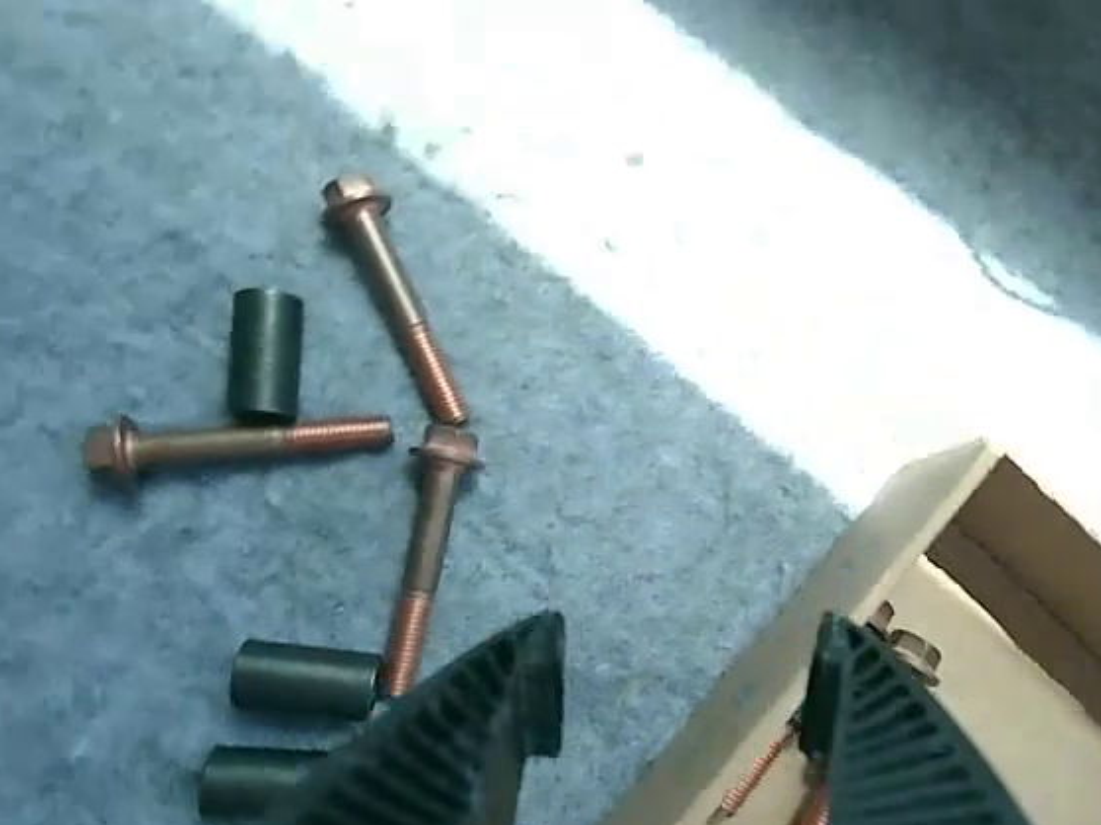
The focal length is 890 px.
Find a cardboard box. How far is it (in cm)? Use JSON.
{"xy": [1096, 705], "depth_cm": 28.1}
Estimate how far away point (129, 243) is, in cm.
24.7
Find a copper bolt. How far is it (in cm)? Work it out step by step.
Position in the image: (356, 198)
Opposite edges: (343, 179), (469, 416)
Span in pixels = sqrt((469 - 343)^2 + (416 - 179)^2) = 268 px
Actual span ≈ 7.3 cm
Distance from the camera = focal length * actual span / span in pixels = 890 * 7.3 / 268 = 24.2 cm
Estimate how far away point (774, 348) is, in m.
0.280
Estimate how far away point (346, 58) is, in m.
0.268
